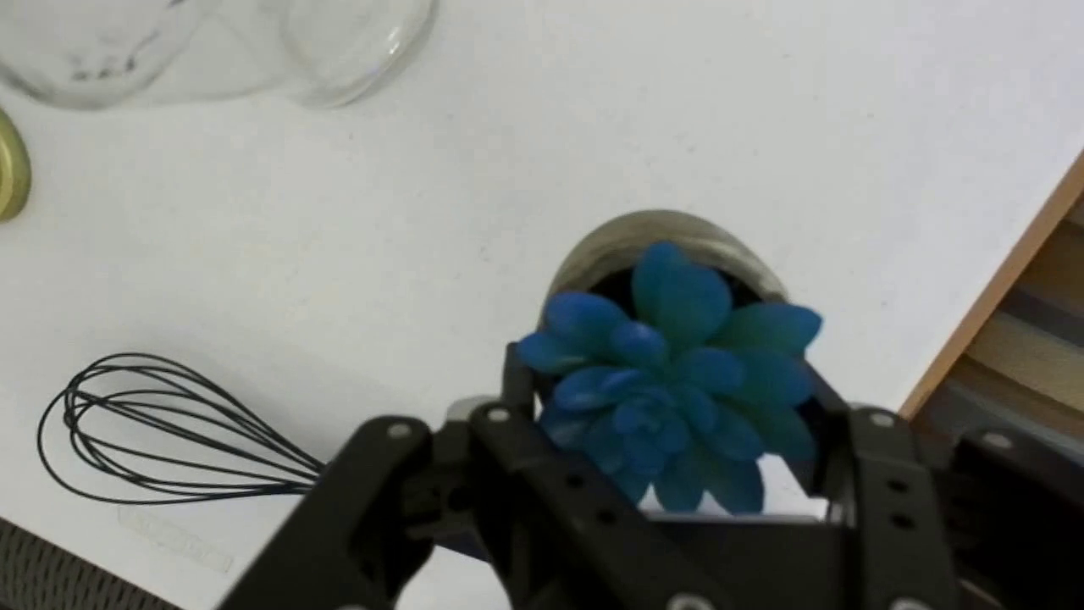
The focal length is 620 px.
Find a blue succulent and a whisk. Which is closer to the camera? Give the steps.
Blue succulent: pixel (687, 379), depth ~ 12.5 cm
Whisk: pixel (182, 441), depth ~ 33.2 cm
Compare the depths: 12.5 < 33.2
Closer: blue succulent
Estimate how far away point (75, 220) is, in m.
0.300
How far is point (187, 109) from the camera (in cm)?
27.0
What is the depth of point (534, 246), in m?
0.259
